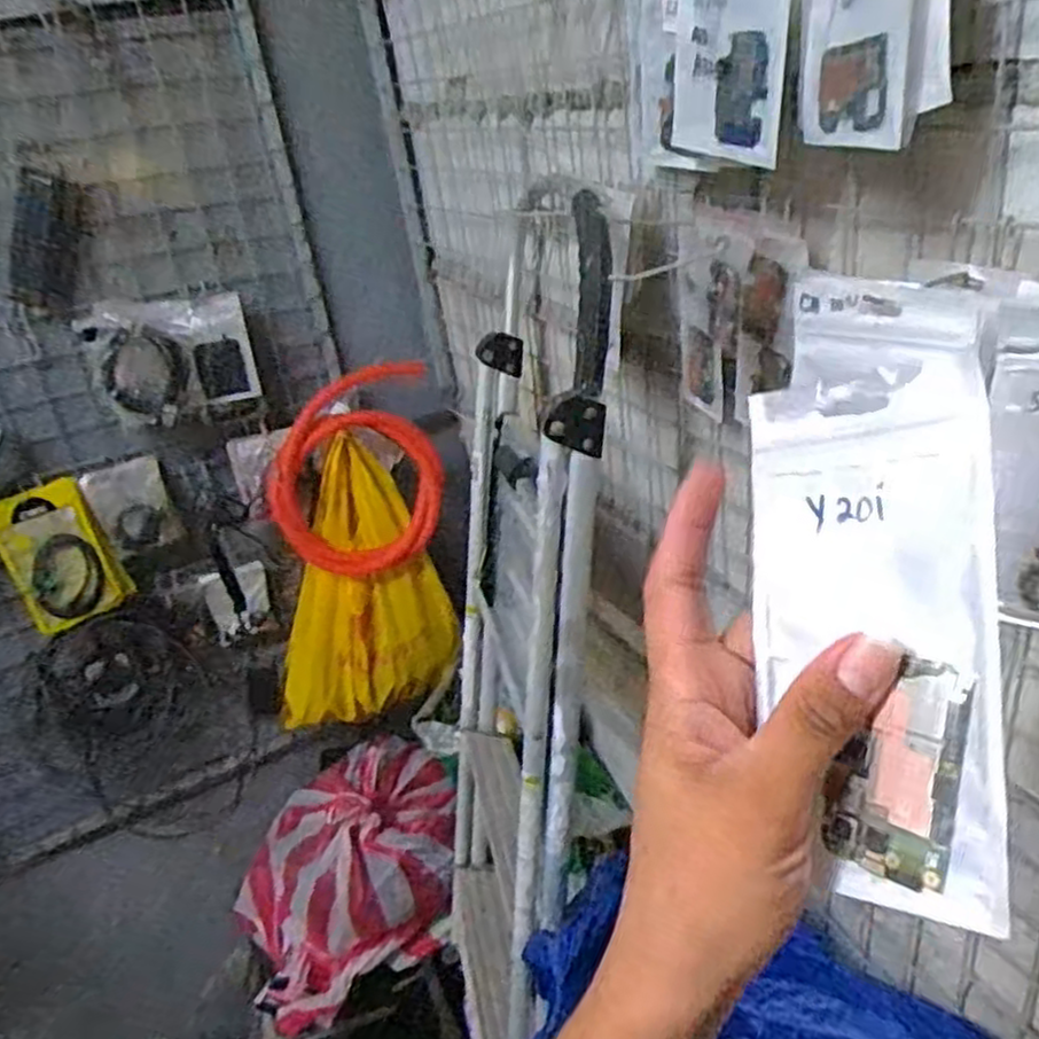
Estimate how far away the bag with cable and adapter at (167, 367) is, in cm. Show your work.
Edges: (89, 367), (248, 330)
True size ~ 23.8 cm
Apparent size = sqrt((248 - 89)**2 + (367 - 330)**2) = 163 px
Focal length ~ 830 px
Depth = focal length * true size / apparent size = 830 * 23.8 / 163 = 121.2 cm
